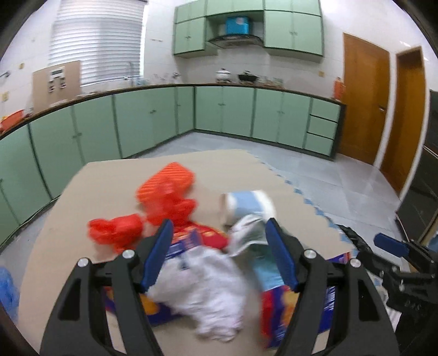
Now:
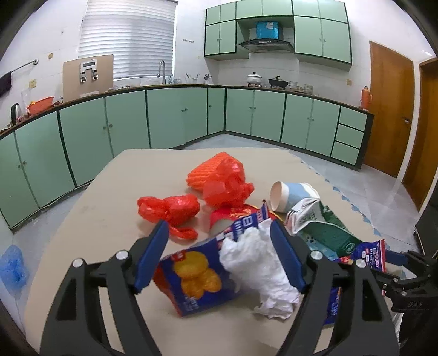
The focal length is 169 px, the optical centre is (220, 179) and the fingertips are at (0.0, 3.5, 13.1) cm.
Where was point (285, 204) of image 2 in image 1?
[233, 218]
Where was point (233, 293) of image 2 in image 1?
[171, 315]
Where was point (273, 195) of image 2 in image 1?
[223, 207]
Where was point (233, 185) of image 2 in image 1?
[168, 207]
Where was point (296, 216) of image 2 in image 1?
[237, 236]
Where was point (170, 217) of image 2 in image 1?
[116, 239]
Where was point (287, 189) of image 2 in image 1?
[235, 201]
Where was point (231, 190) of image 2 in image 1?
[167, 211]
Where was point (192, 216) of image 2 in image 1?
[137, 236]
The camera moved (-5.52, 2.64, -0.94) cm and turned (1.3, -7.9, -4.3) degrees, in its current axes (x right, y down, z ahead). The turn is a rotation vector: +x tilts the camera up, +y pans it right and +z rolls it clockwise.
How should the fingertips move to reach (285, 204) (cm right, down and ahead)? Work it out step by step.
Same point in image 1: (233, 218)
Lens distortion: too large to triangulate
Depth by eye ≈ 25.2 cm
Right of the camera ≈ 10.3 cm
Down from the camera ≈ 3.8 cm
Offset = (right, down, depth) - fingertips = (10.3, 3.8, 25.2) - (0.0, 3.5, 13.1) = (10.3, 0.3, 12.1) cm
Between the fingers? no
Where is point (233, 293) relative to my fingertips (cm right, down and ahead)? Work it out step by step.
Same point in image 1: (171, 315)
Lens distortion: too large to triangulate
Depth by eye ≈ 13.9 cm
Right of the camera ≈ 1.2 cm
Down from the camera ≈ 11.2 cm
Offset = (right, down, depth) - fingertips = (1.2, 11.2, 13.9) - (0.0, 3.5, 13.1) = (1.2, 7.7, 0.8) cm
Between the fingers? no
